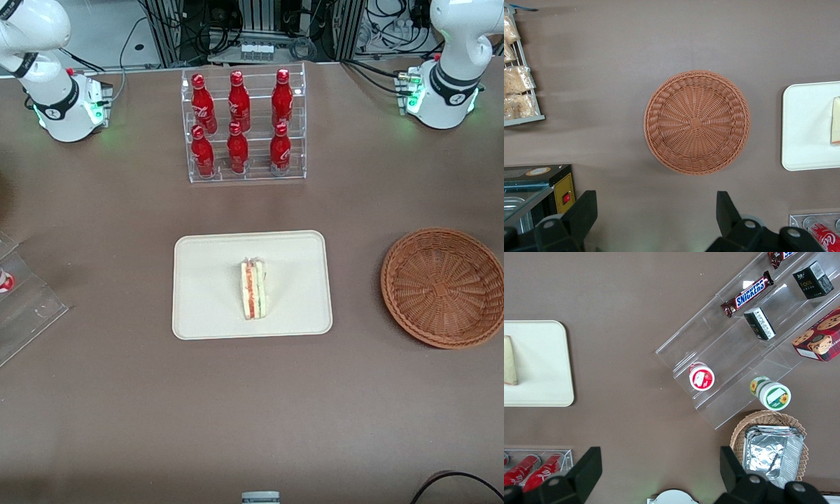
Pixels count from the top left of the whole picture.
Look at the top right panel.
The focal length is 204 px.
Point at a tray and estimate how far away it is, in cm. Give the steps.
Pixel: (808, 126)
Endpoints: (810, 83), (810, 169)
Span in the image = 169 − 83 = 86 px
Actual span ≈ 26.6 cm
Depth = focal length × actual span ÷ span in the image = 204 × 26.6 ÷ 86 = 63.1 cm
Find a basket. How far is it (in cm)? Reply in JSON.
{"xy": [696, 122], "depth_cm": 60.0}
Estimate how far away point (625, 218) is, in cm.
67.0
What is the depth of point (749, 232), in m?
0.098
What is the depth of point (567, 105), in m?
0.606
